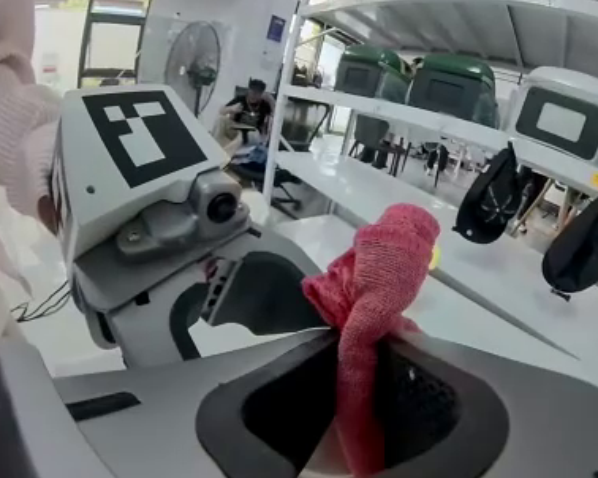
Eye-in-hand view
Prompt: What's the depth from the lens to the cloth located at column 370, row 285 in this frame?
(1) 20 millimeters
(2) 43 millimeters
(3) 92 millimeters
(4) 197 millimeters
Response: 3

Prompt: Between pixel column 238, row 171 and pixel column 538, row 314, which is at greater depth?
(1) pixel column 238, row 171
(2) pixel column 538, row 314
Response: 1

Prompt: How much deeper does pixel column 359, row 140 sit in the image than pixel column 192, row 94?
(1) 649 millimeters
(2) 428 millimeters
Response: 2

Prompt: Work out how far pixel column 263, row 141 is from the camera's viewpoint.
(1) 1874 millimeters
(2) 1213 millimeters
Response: 1

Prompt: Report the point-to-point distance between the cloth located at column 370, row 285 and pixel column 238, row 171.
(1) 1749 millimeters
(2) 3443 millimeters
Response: 1

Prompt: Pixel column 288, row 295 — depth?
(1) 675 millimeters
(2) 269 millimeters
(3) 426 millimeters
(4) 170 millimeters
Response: 4

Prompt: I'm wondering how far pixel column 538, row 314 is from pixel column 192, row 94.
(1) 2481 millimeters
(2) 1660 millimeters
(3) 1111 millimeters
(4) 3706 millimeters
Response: 1

